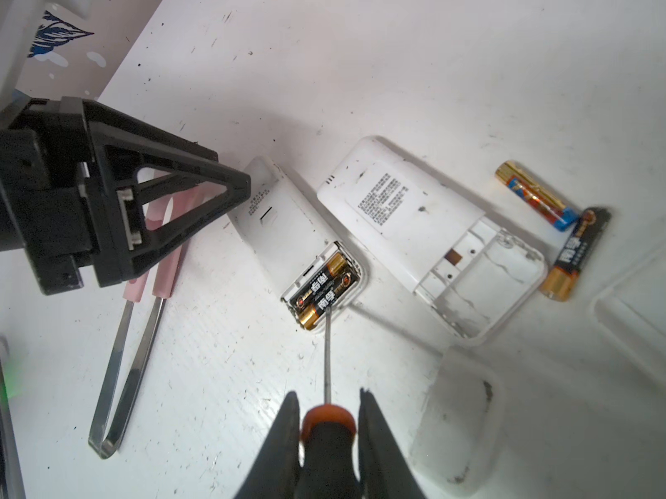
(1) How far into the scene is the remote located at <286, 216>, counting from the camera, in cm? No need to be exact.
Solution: 19 centimetres.
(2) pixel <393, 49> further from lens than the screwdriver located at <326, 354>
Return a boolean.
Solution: True
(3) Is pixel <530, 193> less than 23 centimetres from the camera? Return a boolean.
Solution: True
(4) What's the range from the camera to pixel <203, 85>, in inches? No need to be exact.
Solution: 13 inches.
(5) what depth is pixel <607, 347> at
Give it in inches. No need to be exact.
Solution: 5 inches.
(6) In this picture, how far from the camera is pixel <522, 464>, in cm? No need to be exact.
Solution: 12 centimetres.
